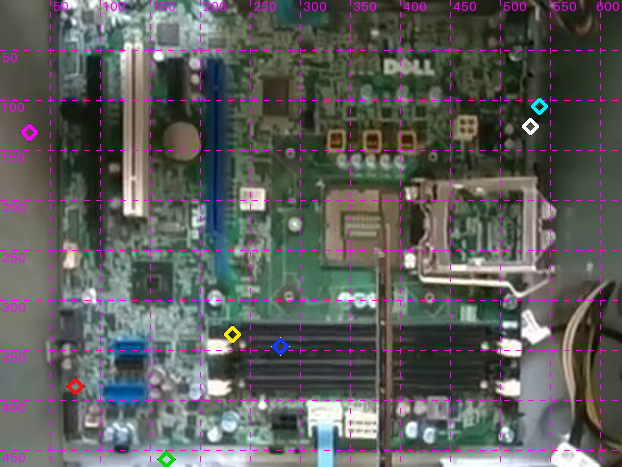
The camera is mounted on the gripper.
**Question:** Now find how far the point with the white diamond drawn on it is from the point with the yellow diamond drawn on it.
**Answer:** Somewhere around 7.7 inches.

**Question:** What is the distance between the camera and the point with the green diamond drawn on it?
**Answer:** Somewhere near 14.3 inches.

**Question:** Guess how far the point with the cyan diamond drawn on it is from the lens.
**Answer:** Looks like 14.5 inches.

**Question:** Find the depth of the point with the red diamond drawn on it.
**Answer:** Estimated at 14.0 inches.

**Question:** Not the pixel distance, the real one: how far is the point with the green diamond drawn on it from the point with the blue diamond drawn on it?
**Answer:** Just about 3.6 inches.

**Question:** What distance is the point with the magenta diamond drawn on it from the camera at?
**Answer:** I'd estimate 13.1 inches.

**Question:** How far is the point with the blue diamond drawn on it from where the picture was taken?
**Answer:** Around 13.8 inches.

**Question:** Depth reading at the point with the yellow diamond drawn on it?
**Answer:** The depth is 13.5 inches.

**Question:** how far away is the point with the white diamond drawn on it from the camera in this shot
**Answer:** I'd say 14.5 inches.

